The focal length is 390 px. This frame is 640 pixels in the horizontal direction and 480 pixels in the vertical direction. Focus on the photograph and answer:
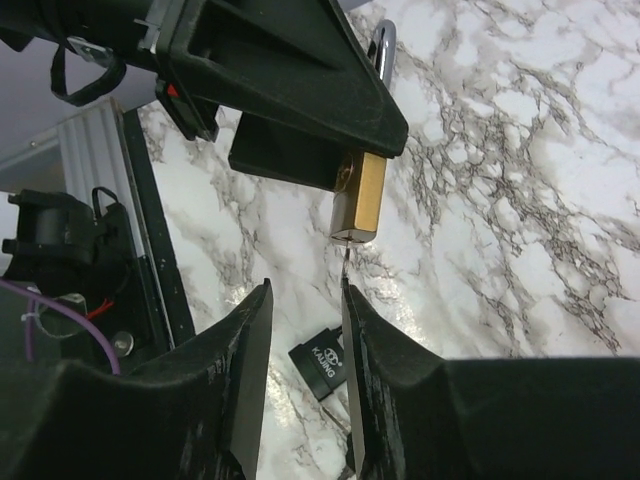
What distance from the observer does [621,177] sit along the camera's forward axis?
417 mm

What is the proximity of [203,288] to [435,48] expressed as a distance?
0.43m

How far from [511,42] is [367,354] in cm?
56.3

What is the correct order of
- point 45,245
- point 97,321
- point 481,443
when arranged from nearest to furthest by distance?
1. point 481,443
2. point 45,245
3. point 97,321

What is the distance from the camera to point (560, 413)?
0.03 m

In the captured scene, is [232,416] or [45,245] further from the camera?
[45,245]

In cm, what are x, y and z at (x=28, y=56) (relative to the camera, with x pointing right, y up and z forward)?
(-38.2, 24.1, 50.5)

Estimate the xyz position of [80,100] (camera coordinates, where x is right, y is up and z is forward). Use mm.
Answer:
(-116, 68, 187)

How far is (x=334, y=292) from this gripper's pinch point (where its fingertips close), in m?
0.28

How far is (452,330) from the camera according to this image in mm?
392

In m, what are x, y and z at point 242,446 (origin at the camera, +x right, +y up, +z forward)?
(-0.018, -0.046, 0.088)

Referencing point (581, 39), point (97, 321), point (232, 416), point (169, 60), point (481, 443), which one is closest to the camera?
point (481, 443)

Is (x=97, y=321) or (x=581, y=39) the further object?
(x=581, y=39)

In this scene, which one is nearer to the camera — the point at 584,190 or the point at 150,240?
the point at 584,190

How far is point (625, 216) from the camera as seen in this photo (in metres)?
0.40

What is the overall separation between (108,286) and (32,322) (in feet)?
0.42

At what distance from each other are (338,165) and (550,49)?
0.45 m

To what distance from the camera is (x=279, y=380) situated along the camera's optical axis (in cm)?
40.4

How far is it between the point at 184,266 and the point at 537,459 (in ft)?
1.57

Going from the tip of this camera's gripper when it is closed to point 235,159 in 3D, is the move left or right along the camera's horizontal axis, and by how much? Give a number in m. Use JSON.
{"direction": "left", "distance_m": 0.040}

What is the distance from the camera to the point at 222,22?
0.13 metres

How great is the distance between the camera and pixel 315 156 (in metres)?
0.21

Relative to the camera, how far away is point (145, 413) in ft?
0.15

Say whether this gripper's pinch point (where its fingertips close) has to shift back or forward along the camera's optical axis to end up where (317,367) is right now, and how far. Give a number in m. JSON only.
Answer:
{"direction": "forward", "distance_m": 0.227}

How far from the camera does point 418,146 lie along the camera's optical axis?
0.47 m

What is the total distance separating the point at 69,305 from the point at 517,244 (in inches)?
20.09

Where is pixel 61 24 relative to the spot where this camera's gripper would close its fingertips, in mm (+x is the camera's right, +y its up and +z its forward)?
(-104, 111, 15)
